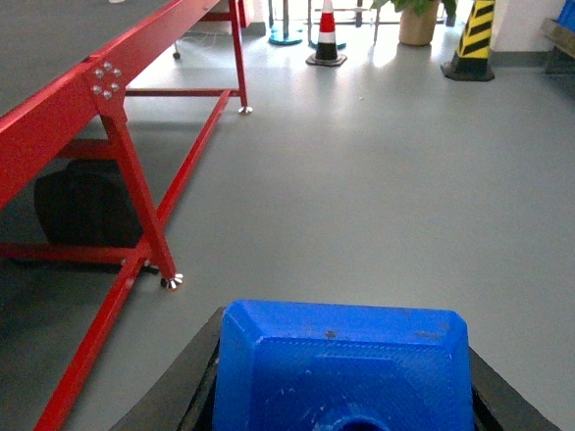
Please compare the surface at (91,71) and the surface at (334,417) and say which is nearer to the camera.
(A) the surface at (334,417)
(B) the surface at (91,71)
(A)
Please compare the surface at (181,0) and the surface at (78,115) and say which is nearer to the camera.
(A) the surface at (181,0)
(B) the surface at (78,115)
(B)
Please compare the surface at (22,159) and the surface at (303,426) and say which is nearer to the camera.
(A) the surface at (303,426)
(B) the surface at (22,159)
(A)
Estimate how far from the lens the surface at (242,392) is.
(A) 0.102 m
(B) 0.064 m
(B)
Please compute the straight-line distance between the surface at (334,417) and the surface at (242,392).
(A) 0.031 m
(B) 0.064 m
(C) 0.015 m
(D) 0.133 m
(C)
how far is it the surface at (181,0) to the surface at (78,115)
(A) 2.504 m
(B) 1.380 m
(C) 0.761 m
(C)
What's the as-the-crow-flies distance from the surface at (22,159) to the surface at (91,71)?
(A) 0.286 m
(B) 0.468 m
(C) 0.767 m
(D) 1.257 m
(A)
